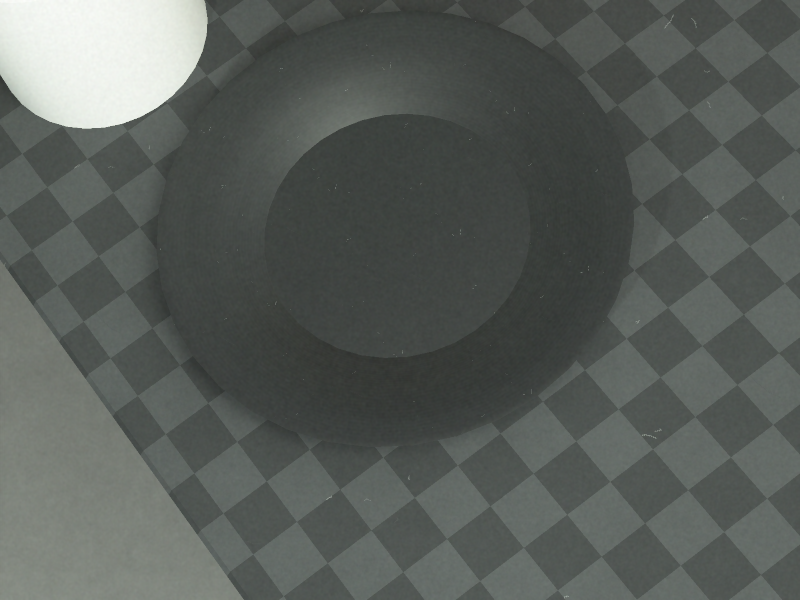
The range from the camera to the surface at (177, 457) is 71cm.
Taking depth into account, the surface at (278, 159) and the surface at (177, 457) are 13cm apart.
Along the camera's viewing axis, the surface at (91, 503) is 156cm out.
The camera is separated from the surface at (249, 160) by 74cm.
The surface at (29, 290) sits 74cm from the camera.
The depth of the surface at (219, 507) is 70cm.
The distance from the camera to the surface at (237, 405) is 71cm.
